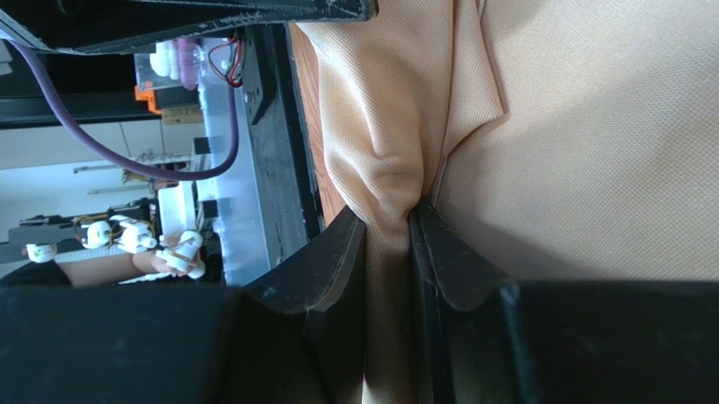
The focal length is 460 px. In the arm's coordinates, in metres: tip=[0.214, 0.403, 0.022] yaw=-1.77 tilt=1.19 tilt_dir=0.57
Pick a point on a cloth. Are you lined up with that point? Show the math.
Cloth: pixel (588, 82)
Going straight down, the gripper lands at: (420, 196)
Gap right in the image: about 0.065 m
Gap up in the image: about 0.038 m
Image right, in the arm's axes = (cos(yaw), sin(yaw)) = (cos(-1.77), sin(-1.77)) = (-0.198, -0.980)
Image up, in the arm's axes = (-sin(yaw), cos(yaw)) = (0.980, -0.198)
Move = gap right * image right + gap up * image up = 0.065 * (-0.198, -0.980) + 0.038 * (0.980, -0.198) = (0.024, -0.071) m
Goal = tip + move = (0.214, 0.403) + (0.024, -0.071) = (0.238, 0.332) m
Length of the move = sqrt(0.024^2 + (-0.071)^2) = 0.075 m
Lined up (within 0.02 m)? 0.075 >= 0.02, so no
